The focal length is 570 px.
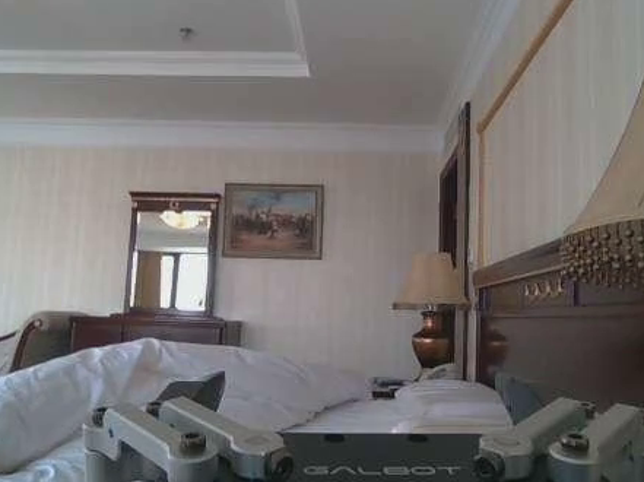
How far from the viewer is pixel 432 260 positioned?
3.12 metres

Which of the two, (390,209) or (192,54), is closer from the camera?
(192,54)

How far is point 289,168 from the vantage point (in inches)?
182.57

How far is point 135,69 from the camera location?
377.3 cm

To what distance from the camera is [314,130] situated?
4.66m

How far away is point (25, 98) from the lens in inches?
168.97

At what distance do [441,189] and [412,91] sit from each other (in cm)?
85.5

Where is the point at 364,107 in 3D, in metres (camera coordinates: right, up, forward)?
(0.315, 0.984, 4.239)

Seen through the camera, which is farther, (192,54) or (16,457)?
(192,54)

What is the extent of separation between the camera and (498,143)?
264.2 centimetres

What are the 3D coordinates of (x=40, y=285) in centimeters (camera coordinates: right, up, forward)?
(-227.4, -36.2, 464.6)

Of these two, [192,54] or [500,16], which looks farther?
[192,54]

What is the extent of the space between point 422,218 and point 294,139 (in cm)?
121.5

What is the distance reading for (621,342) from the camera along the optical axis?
4.036 ft

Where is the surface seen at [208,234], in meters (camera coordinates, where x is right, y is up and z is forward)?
(-0.902, 0.049, 4.578)

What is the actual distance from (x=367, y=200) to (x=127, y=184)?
1.95 meters

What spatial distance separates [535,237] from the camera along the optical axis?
2022 millimetres

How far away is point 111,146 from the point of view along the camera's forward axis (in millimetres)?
4759

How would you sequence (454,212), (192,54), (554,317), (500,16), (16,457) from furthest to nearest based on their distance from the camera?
(454,212) > (192,54) > (500,16) > (554,317) > (16,457)

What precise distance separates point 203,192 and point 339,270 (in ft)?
4.14

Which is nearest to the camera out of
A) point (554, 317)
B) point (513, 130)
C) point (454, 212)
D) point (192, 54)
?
point (554, 317)

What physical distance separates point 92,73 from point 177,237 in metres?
1.38

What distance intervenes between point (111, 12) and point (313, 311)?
2476 millimetres
